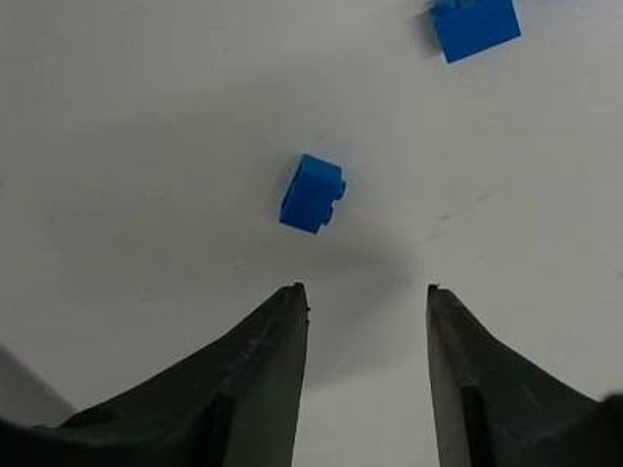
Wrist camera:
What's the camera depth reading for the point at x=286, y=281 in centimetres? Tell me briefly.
Somewhere near 16.9 cm.
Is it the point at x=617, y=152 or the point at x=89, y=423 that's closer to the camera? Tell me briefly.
It's the point at x=89, y=423.
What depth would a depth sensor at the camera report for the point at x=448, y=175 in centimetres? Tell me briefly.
That's 14.7 cm.
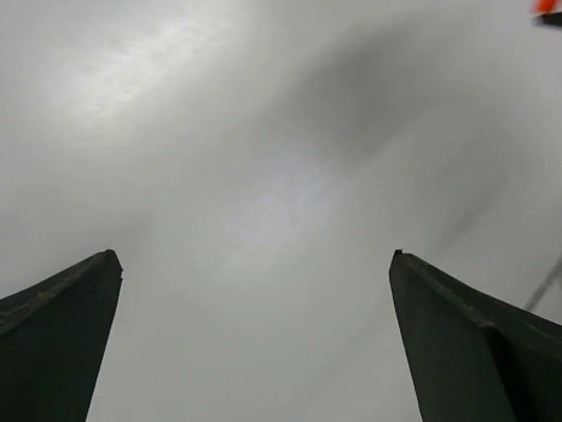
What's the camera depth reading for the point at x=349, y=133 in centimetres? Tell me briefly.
Somewhere near 38.0 cm.
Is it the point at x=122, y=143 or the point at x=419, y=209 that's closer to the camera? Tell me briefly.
It's the point at x=122, y=143.
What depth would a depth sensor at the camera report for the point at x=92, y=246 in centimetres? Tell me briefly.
That's 29.2 cm.
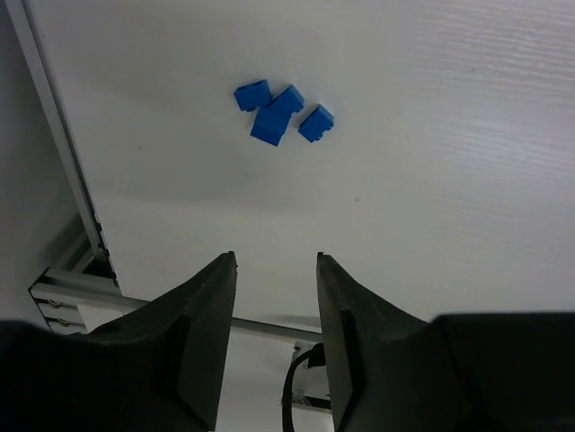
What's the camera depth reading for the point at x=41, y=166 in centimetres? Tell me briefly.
Somewhere near 27.0 cm.
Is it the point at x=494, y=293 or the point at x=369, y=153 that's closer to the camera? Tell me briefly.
It's the point at x=369, y=153.
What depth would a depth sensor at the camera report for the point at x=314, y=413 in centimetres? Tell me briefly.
That's 37.9 cm.
